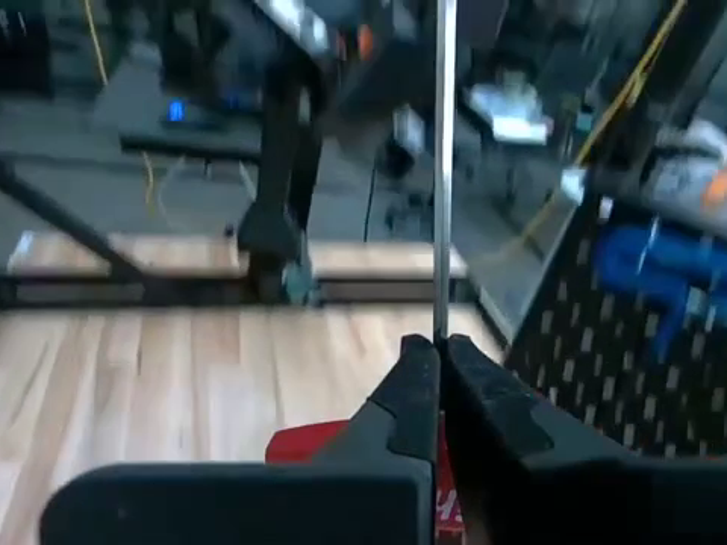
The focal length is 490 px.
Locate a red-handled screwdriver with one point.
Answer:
[441, 168]

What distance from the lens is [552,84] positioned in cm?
310.5

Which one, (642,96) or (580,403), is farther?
(642,96)

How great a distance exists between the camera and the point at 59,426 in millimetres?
550

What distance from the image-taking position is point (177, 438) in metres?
0.56

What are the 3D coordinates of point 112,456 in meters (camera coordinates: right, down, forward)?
(-0.265, 0.195, 0.533)

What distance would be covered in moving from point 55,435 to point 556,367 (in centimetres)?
52.4

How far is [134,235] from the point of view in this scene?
221.3 cm

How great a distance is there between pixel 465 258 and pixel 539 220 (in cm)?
90.6

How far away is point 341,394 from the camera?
66.1cm

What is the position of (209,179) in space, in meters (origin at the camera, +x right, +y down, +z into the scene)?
(-0.853, -0.521, 2.795)

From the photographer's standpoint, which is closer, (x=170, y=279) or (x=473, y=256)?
(x=170, y=279)

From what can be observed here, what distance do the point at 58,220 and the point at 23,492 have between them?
0.31m

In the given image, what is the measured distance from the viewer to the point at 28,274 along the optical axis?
2.351 ft

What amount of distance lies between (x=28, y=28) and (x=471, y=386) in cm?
383.0

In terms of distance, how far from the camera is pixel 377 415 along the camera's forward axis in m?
0.07

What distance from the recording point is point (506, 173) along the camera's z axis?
3.60 metres

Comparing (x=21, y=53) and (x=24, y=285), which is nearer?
(x=24, y=285)
